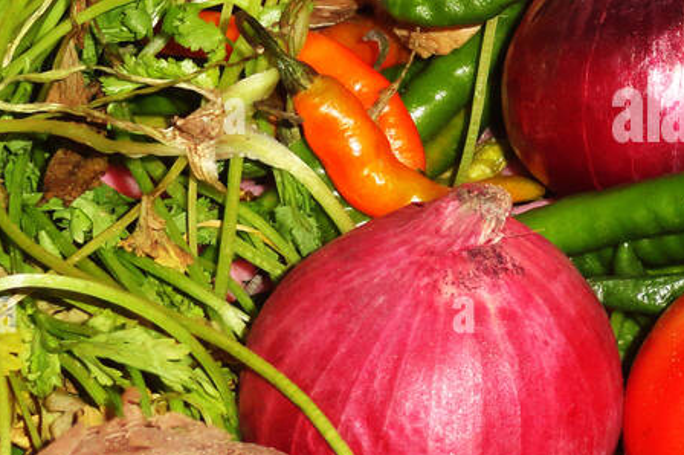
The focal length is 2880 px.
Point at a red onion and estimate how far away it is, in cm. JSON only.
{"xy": [443, 370], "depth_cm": 43.0}
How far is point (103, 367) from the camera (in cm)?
44.4
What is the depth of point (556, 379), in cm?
43.8
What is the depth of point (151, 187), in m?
0.464
